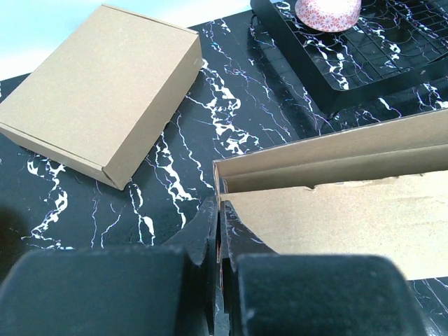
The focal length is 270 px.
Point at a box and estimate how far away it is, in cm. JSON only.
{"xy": [92, 110], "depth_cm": 35.3}
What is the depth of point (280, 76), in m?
0.462
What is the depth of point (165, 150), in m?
0.399
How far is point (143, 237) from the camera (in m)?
0.343
